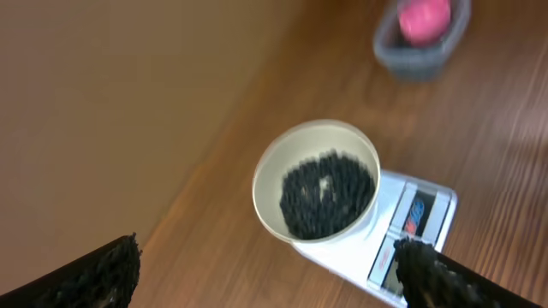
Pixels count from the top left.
The distance from the camera to the scale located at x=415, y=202 is 35 cm.
The approach depth from the fingertips to the bowl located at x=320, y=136 is about 29 cm.
In this image, the bowl sits on the gripper's right.
